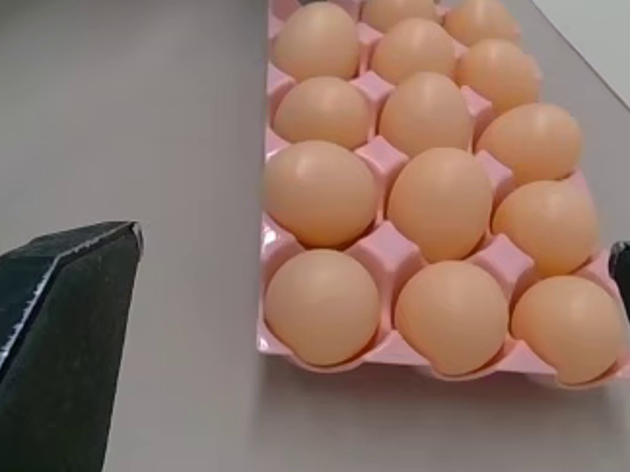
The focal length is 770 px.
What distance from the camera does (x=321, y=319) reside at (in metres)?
0.25

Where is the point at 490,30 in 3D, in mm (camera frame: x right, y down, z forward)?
(92, -107, 394)

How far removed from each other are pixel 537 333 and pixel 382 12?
0.633 ft

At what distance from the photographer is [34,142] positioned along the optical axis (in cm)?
33.4

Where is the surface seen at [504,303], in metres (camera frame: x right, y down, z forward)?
(0.065, 0.023, 0.263)

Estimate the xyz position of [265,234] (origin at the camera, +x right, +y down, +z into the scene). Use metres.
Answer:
(-0.018, -0.001, 0.279)

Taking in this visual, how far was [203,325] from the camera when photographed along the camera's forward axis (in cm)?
28.4

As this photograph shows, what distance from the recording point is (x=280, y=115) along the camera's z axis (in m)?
0.32

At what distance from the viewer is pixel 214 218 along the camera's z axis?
0.33 metres

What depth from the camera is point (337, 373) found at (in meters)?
0.28

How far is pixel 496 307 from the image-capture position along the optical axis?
0.849 ft

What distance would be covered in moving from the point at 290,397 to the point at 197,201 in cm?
10.2

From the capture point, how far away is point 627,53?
0.48m

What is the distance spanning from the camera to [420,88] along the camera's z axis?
1.080 ft

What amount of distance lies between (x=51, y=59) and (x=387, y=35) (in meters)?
0.17

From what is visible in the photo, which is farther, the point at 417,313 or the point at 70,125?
the point at 70,125

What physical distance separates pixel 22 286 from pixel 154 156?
27.7cm

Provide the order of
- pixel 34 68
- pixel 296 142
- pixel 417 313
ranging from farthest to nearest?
pixel 34 68 → pixel 296 142 → pixel 417 313

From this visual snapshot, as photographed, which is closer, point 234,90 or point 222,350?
point 222,350

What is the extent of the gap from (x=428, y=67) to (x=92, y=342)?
29.5 centimetres

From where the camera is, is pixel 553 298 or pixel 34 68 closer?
pixel 553 298

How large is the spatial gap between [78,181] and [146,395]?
10.8 cm

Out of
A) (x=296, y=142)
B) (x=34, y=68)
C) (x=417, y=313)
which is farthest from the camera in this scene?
(x=34, y=68)
